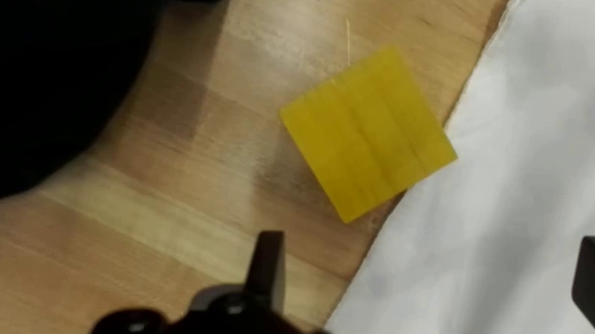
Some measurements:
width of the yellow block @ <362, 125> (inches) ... 2
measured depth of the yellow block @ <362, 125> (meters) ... 0.20
